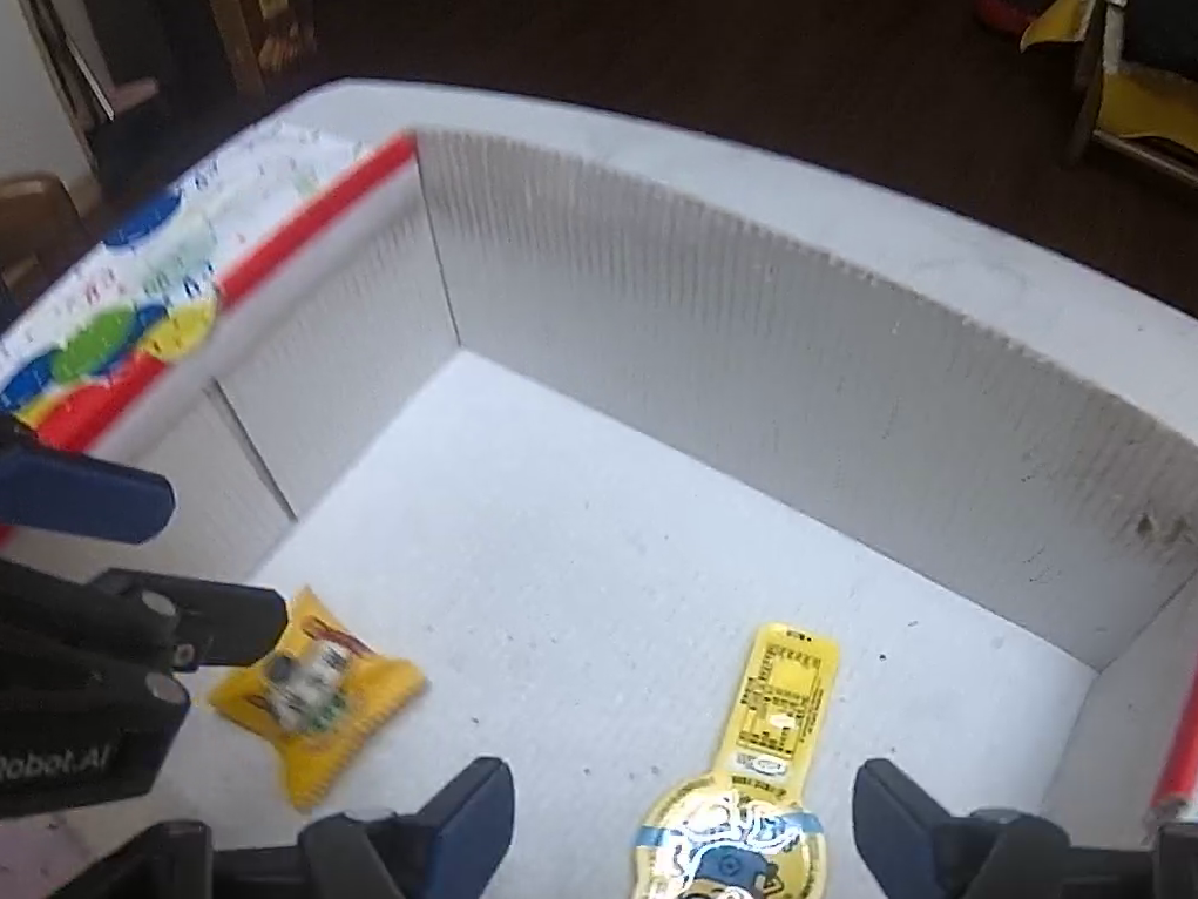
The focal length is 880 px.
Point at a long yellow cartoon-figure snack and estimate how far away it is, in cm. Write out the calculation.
Location: (729, 852)
Endpoints: (652, 808), (822, 835)
Size in pixels = √((822 − 652)² + (835 − 808)²) = 172 px
True size ≈ 4.9 cm
Depth = focal length × true size / size in pixels = 880 × 4.9 / 172 = 25.1 cm
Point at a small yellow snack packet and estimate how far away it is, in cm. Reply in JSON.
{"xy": [318, 694], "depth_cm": 24.3}
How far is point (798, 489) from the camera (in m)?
0.29
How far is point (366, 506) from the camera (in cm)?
30.3
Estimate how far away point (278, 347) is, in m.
0.25
